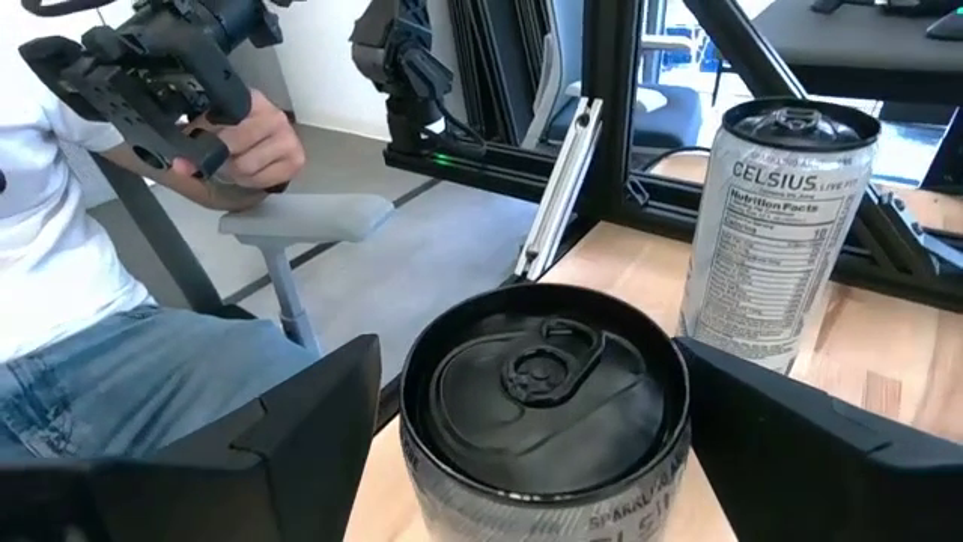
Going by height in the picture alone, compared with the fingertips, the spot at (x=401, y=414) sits lower.
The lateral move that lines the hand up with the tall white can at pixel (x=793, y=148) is 0.10 metres to the right.
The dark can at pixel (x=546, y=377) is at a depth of 0.09 metres.
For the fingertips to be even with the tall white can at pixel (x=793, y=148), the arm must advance 0.08 metres.
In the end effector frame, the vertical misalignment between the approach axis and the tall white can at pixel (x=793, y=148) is 0.04 metres up.
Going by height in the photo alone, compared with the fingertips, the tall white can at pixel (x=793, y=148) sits higher.
